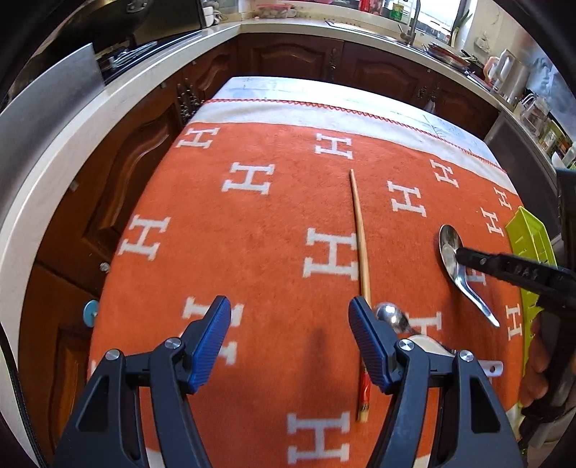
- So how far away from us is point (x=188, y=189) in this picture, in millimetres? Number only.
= 204
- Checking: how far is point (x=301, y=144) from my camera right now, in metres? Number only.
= 0.246
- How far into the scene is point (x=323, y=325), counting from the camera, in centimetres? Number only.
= 15.4
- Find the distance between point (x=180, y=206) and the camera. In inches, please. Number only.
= 7.6
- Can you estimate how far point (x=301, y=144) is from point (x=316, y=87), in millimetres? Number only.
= 218
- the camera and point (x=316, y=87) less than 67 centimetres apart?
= Yep.
